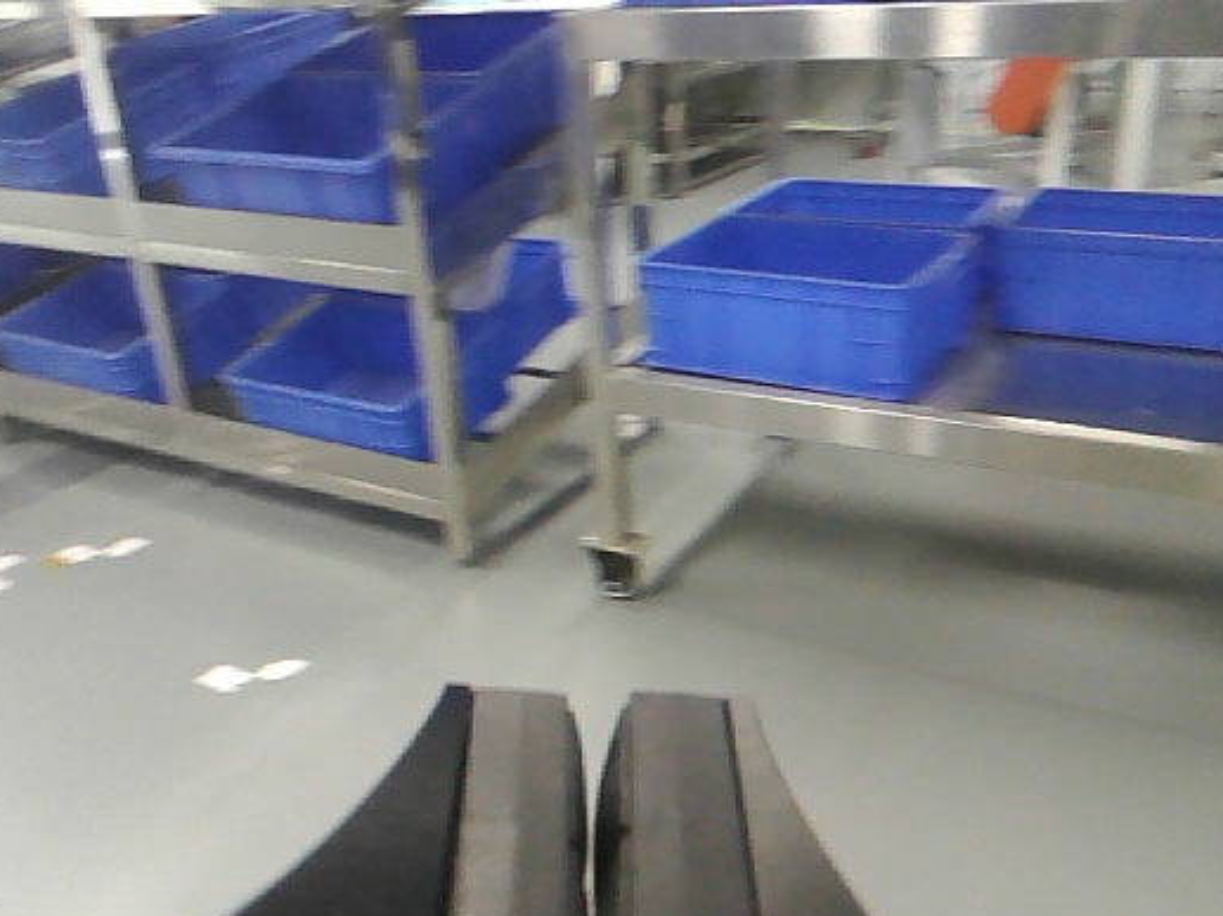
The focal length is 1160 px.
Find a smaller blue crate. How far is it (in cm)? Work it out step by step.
Pixel: (812, 306)
Opposite edges: (647, 295), (972, 318)
Size in the image = sqrt((972 - 647)**2 + (318 - 295)**2) = 326 px
Real size ~ 47.8 cm
Distance from the camera = focal length * real size / size in the image = 1160 * 47.8 / 326 = 170.1 cm
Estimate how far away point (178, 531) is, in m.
2.23
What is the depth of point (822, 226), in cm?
189.5
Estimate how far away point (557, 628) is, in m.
1.84
